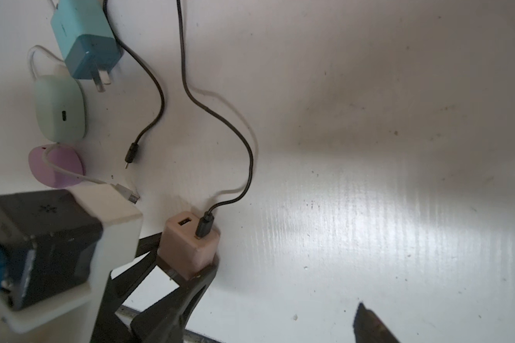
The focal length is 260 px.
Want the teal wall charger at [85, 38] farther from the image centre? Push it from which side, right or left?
right

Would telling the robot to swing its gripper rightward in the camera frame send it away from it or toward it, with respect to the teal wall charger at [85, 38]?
away from it

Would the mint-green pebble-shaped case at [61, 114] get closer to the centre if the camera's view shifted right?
no

